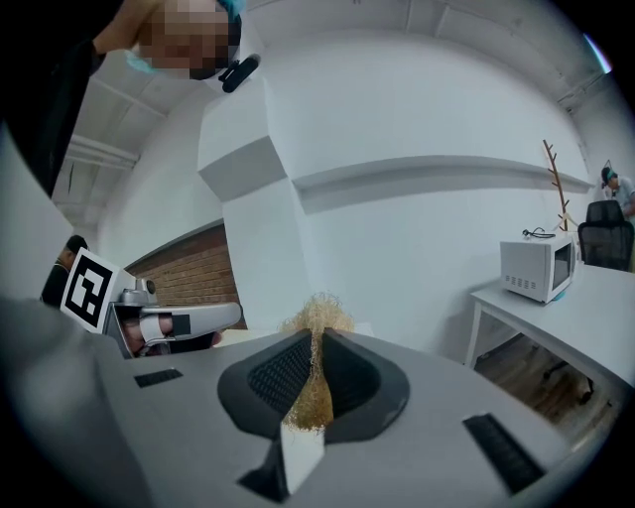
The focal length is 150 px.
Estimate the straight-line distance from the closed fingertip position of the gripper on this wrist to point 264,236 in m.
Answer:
0.61

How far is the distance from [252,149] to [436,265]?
101.1cm

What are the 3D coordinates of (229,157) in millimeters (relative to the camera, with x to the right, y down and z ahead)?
(-368, -399, 512)

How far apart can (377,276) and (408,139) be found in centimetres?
67.3

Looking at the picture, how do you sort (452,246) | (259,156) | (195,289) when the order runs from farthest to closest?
1. (195,289)
2. (452,246)
3. (259,156)

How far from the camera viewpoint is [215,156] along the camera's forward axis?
0.51 m

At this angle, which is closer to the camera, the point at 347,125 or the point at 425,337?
the point at 347,125

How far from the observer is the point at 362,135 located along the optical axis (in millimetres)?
561

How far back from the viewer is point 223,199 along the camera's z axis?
0.68 metres

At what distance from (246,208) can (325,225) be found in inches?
15.62

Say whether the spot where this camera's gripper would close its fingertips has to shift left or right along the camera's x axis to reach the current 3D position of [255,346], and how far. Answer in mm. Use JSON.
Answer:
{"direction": "left", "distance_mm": 25}

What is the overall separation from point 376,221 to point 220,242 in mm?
943

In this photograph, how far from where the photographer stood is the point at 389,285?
71.5 cm

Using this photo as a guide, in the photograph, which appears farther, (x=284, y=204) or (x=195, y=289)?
(x=195, y=289)

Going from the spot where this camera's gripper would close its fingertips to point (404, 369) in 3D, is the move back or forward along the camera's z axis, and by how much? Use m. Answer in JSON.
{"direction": "back", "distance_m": 0.059}

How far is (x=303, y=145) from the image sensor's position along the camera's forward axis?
0.61 meters

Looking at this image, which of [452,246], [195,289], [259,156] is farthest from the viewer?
[195,289]

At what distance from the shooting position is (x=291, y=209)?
628mm

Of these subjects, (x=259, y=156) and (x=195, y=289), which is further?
(x=195, y=289)

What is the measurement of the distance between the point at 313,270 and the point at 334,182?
46.0 cm

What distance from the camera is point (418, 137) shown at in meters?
0.52

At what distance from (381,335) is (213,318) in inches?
33.83

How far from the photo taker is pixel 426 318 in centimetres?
69.0

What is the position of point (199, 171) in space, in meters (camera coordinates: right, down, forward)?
(-0.540, -0.374, 0.533)

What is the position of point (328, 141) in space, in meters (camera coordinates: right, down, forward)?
(0.048, -0.503, 0.587)

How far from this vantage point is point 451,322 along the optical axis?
662 mm

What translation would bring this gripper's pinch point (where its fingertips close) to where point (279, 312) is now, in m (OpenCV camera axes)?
(-0.177, 0.228, 0.569)
